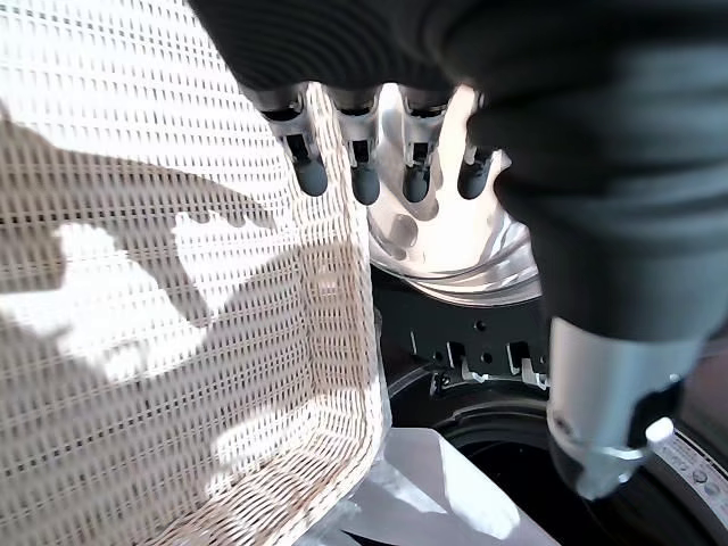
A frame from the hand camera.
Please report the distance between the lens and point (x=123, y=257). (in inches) 8.6 inches.
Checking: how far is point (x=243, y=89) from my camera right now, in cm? 9.5 centimeters.
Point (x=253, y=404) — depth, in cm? 29.2 centimeters.
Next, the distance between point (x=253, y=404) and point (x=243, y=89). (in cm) 25.3 centimeters.
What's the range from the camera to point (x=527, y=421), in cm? 33.9 centimeters.
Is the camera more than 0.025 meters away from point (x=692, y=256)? Yes.
